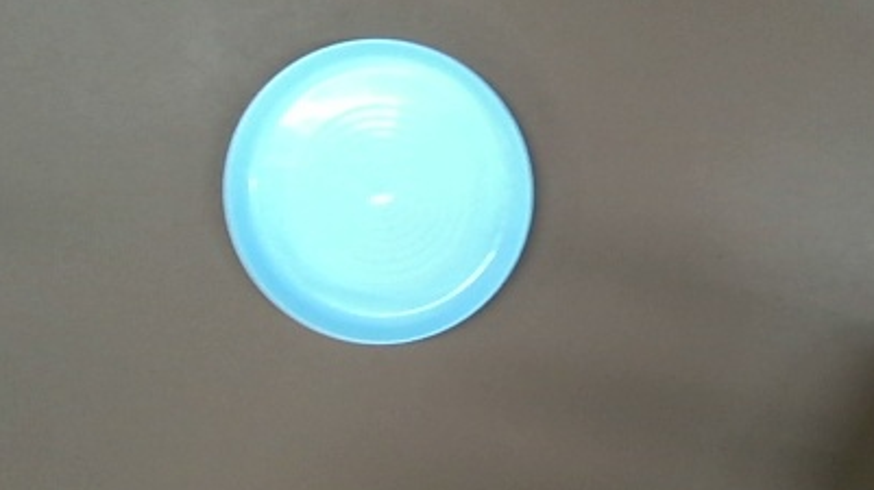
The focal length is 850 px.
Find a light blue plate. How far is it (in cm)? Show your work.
Position in the image: (375, 173)
Edges: (225, 191), (532, 191)
Apparent span = 532 − 225 = 307 px
Real span ≈ 18.7 cm
Distance from the camera = focal length × real span ÷ apparent span = 850 × 18.7 ÷ 307 = 51.8 cm
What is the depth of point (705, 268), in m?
0.552
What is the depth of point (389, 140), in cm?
52.1
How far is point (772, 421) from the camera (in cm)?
57.0
